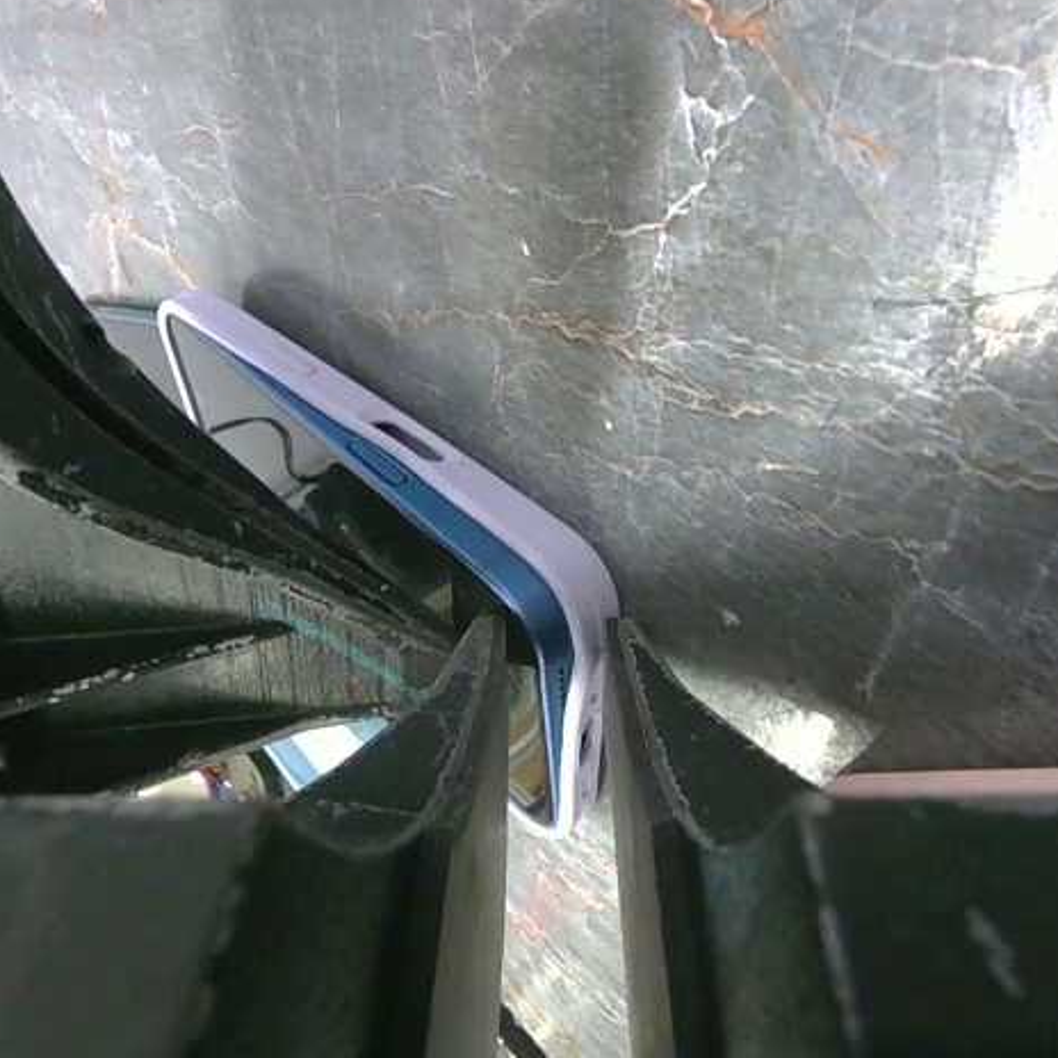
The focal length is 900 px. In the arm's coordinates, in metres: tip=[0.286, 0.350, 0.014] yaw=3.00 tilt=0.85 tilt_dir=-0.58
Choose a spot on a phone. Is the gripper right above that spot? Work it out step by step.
Phone: pixel (532, 562)
Where the gripper would land: (565, 637)
Error right in the image ~ -0.007 m
Error up in the image ~ 0.012 m
Image right, in the arm's axes = (cos(yaw), sin(yaw)) = (cos(3.00), sin(3.00)) = (-0.990, 0.141)
Image up, in the arm's axes = (-sin(yaw), cos(yaw)) = (-0.141, -0.990)
Move = error right * image right + error up * image up = -0.007 * (-0.990, 0.141) + 0.012 * (-0.141, -0.990) = (0.005, -0.013) m
New position = tip + move = (0.286, 0.350) + (0.005, -0.013) = (0.291, 0.337) m
Distance to move = sqrt(0.005**2 + (-0.013)**2) = 0.014 m
Lined up (within 0.02 m)? 0.014 < 0.02, so yes
